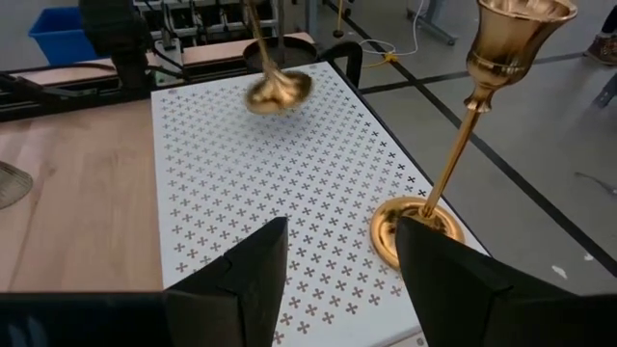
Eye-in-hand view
Projected onto the approach axis, the distance from the fingertips to the placed candlestick at (453, 155) comes to 6.6 cm.
In the tool frame, the up-or-down offset from the tool line to the placed candlestick at (453, 155) is 0.7 cm up.
The lateral shift required before the jaws line up with the placed candlestick at (453, 155) is 6.7 cm right.
